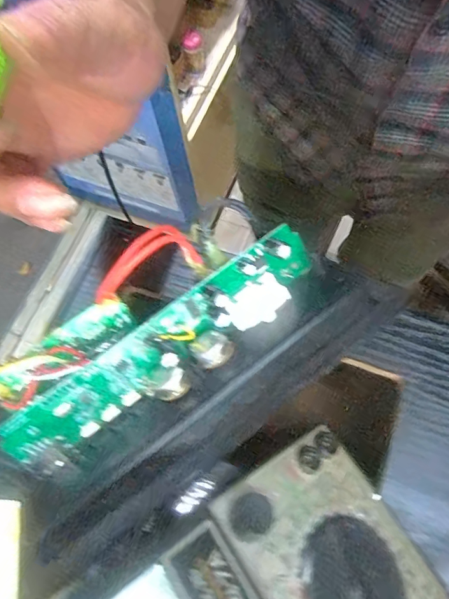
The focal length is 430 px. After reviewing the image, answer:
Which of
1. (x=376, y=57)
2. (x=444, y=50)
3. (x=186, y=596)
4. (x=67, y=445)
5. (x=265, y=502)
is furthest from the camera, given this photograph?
(x=376, y=57)

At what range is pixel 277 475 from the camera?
0.563 feet

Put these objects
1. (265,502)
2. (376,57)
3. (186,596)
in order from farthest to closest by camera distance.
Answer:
1. (376,57)
2. (265,502)
3. (186,596)

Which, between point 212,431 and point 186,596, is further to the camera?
point 212,431

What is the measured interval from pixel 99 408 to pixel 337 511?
10.8 centimetres

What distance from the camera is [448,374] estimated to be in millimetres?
234

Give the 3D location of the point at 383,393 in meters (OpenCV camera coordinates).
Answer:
(0.089, 0.053, 0.237)

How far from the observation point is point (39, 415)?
17.8 cm

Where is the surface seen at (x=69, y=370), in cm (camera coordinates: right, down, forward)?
(-6.4, 3.0, 18.0)

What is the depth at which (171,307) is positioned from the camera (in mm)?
187

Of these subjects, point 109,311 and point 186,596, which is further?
point 109,311

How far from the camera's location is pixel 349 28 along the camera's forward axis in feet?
0.907

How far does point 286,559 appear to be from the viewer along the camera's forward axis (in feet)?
0.508

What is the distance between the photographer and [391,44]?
0.854 ft

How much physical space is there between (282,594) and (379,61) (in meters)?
0.303

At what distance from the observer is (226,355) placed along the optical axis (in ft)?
0.594

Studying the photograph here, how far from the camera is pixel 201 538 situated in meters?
0.137

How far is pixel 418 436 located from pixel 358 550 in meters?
0.081

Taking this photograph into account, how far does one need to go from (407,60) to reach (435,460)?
237 mm

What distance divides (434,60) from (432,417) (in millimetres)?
215

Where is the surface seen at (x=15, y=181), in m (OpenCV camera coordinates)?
(-0.075, -0.042, 0.155)

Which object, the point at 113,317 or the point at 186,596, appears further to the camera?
the point at 113,317

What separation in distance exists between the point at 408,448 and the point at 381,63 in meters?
0.243
